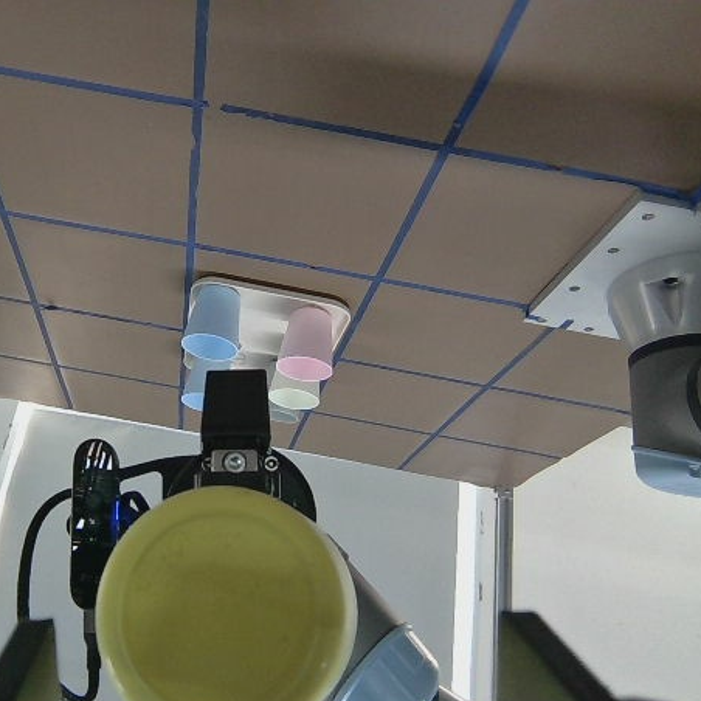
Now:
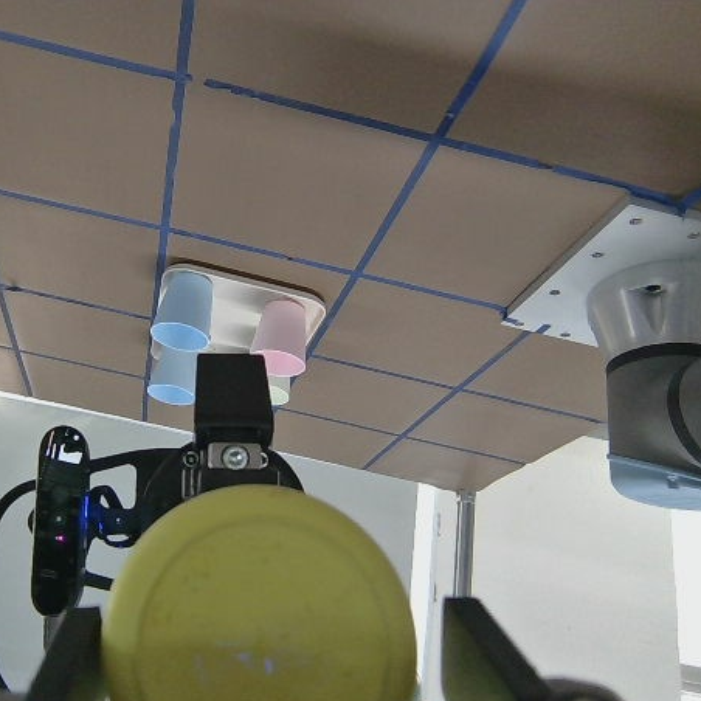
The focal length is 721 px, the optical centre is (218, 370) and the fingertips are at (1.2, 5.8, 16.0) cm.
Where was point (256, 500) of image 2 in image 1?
[223, 497]
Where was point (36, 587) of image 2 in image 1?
[74, 586]
